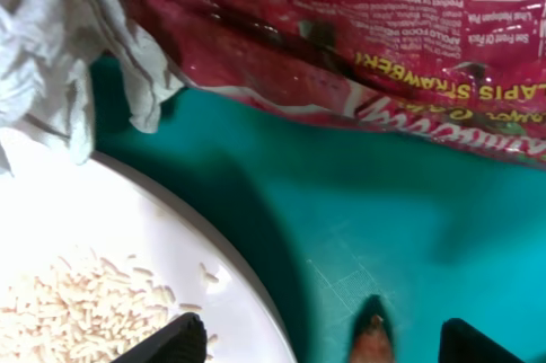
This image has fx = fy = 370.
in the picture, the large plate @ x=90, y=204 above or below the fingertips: above
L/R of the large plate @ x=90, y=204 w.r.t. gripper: left
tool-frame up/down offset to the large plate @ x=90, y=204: up by 0.024 meters
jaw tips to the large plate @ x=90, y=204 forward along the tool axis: 0.028 meters
